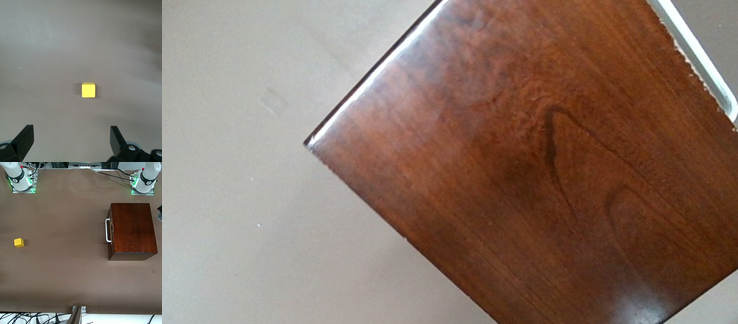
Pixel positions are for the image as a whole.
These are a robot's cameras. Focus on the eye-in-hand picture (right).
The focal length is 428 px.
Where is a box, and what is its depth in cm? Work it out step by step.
Location: (562, 160)
Edges: (454, 282), (676, 48)
Size in pixels = √((676 - 454)² + (282 - 48)²) = 323 px
Physical size ≈ 25.2 cm
Distance = focal length × physical size / size in pixels = 428 × 25.2 / 323 = 33.4 cm
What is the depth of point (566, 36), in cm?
30.9
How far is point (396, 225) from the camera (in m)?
0.355
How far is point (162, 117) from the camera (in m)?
0.522
